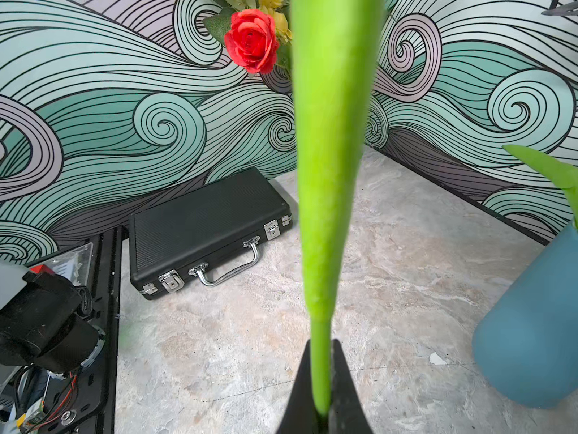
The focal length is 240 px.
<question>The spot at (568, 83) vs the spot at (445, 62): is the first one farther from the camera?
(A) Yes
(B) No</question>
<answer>B</answer>
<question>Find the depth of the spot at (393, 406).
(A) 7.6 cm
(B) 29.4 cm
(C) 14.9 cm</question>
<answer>B</answer>
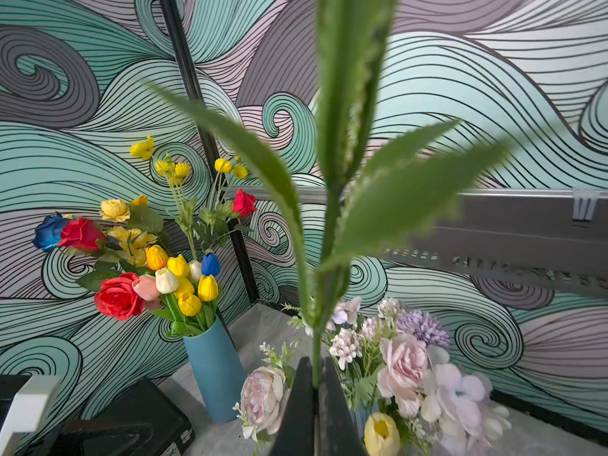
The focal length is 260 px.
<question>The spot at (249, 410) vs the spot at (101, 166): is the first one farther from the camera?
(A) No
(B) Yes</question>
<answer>A</answer>
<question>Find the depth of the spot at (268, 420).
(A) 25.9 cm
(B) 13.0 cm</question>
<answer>A</answer>
